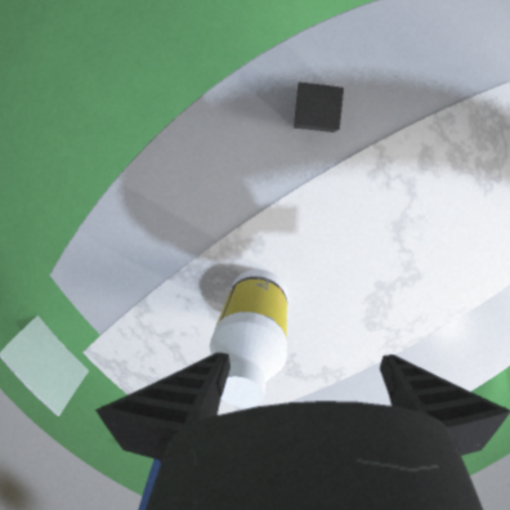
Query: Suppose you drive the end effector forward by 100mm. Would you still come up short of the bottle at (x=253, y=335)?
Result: No.
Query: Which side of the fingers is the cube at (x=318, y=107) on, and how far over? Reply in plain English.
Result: 11mm to the right or so.
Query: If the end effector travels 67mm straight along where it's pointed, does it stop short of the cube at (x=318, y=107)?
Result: Yes.
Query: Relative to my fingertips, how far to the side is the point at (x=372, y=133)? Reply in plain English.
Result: Probably 60mm to the right.
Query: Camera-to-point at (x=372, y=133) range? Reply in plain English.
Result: It's 196mm away.
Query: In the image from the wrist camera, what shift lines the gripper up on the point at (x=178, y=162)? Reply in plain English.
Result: Translate 106mm to the left and 83mm up.
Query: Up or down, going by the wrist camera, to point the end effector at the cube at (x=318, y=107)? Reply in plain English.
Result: The answer is up.
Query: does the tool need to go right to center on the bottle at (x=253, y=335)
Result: No.
